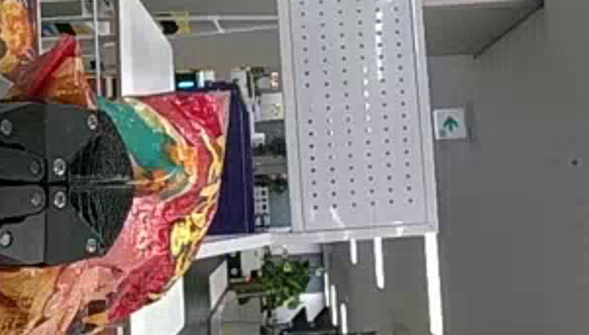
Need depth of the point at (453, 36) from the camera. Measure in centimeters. 272.8 cm.
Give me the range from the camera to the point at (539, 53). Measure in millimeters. 2381 mm.
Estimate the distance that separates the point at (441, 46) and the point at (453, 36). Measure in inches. 5.4 in.
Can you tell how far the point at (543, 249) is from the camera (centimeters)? 240.6 cm.
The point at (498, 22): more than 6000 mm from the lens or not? No.
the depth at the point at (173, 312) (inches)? 61.6 in.
